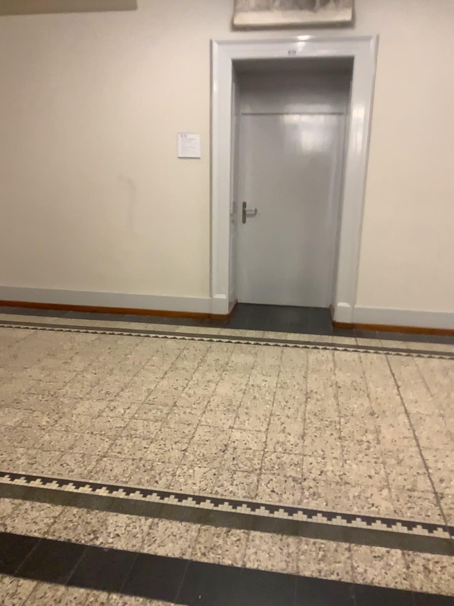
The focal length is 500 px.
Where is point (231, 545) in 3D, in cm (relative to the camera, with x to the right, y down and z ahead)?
(2, 94, 197)

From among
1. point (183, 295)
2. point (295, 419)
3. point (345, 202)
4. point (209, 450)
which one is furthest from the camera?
point (183, 295)

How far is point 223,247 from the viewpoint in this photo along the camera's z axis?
4.82 metres

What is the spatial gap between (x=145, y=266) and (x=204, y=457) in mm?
2752

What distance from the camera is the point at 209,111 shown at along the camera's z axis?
449 centimetres

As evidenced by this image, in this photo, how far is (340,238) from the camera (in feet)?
15.3

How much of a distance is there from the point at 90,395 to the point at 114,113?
276cm

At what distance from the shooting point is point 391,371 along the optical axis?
3.67m

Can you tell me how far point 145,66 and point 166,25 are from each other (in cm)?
39

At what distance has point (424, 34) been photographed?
4.06 meters

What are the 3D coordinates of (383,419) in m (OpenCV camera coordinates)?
(0.92, 0.68, 2.97)

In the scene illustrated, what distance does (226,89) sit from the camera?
443cm

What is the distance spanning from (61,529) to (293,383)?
6.12 ft

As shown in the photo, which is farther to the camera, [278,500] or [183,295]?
[183,295]

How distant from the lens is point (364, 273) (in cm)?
464

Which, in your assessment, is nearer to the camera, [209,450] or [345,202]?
[209,450]

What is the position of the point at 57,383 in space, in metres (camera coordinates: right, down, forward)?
(-1.15, 0.54, 3.41)

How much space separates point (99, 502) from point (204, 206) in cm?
312

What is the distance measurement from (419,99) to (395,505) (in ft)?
11.0

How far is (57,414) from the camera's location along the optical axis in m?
2.99

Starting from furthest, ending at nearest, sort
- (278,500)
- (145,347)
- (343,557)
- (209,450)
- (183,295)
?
(183,295)
(145,347)
(209,450)
(278,500)
(343,557)

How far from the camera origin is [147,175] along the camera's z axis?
4751mm

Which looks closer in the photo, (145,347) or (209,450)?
(209,450)
